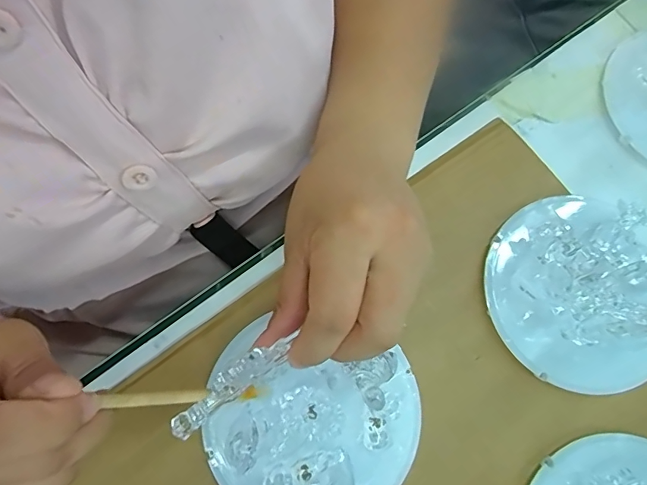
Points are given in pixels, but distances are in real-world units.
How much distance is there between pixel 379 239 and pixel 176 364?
0.574 ft

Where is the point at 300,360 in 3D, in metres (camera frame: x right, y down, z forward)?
(-0.009, 0.050, 0.186)

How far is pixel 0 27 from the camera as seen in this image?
15.6 centimetres

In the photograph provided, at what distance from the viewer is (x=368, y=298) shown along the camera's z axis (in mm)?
176

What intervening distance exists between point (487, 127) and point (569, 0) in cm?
30.6

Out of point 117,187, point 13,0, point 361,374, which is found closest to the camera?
point 13,0

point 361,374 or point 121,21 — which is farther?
point 361,374

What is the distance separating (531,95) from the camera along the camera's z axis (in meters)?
0.332

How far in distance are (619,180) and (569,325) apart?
4.84 inches

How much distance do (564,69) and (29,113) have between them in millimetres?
351

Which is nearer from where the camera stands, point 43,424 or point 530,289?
point 43,424

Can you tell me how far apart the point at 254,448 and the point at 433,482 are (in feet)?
0.374

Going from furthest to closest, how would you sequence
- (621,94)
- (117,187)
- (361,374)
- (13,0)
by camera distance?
1. (621,94)
2. (361,374)
3. (117,187)
4. (13,0)

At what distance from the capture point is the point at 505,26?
22.31 inches

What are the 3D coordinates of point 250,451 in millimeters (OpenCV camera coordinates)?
(-43, 123, 263)

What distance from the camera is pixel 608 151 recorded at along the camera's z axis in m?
0.320

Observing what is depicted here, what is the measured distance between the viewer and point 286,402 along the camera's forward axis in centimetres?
25.9

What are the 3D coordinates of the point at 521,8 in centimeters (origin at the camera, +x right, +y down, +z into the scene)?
(24.9, -29.4, 54.1)

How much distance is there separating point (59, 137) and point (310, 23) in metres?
0.126

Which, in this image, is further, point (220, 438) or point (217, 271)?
point (217, 271)

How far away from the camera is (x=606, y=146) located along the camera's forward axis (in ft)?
1.053

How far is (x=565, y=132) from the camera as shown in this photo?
0.324m

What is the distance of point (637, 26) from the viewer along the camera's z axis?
0.343m
